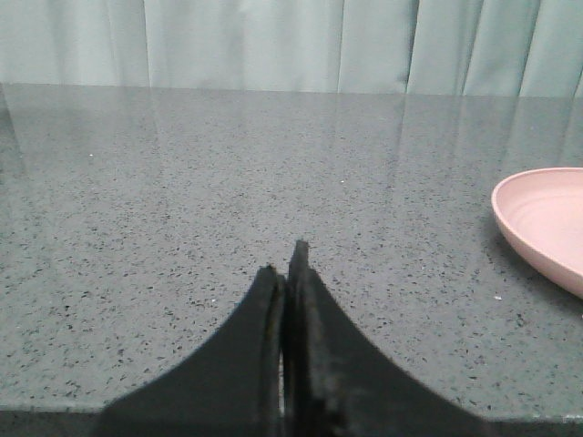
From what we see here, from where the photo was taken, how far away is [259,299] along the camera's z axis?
95 millimetres

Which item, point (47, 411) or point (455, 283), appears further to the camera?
point (455, 283)

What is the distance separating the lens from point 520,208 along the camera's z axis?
1.092ft

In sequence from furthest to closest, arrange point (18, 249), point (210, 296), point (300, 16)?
point (300, 16), point (18, 249), point (210, 296)

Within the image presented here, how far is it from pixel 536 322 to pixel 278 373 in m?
0.195

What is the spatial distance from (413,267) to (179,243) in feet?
0.497

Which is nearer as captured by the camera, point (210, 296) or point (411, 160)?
point (210, 296)

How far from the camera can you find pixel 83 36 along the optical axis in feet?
2.397

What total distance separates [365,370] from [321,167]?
367 mm

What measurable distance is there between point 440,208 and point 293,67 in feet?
1.531

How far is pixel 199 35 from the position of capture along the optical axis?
72.0 cm

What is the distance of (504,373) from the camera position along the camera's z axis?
201 millimetres

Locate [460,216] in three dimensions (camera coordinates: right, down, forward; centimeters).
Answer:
(12.8, 1.4, 34.1)

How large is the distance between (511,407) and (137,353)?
0.539 feet

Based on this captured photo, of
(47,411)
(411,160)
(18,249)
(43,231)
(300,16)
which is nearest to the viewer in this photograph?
(47,411)

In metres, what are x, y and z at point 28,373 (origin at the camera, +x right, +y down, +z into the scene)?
(-0.115, 0.077, 0.196)

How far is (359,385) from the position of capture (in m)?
0.062

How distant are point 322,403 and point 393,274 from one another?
217 mm

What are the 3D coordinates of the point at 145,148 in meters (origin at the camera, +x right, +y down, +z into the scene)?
(-0.154, -0.052, 0.468)

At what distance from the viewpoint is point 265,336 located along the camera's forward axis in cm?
8.1

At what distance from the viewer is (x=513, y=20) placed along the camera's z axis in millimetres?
715

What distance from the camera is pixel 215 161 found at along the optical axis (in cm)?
43.9

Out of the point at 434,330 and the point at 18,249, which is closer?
the point at 434,330
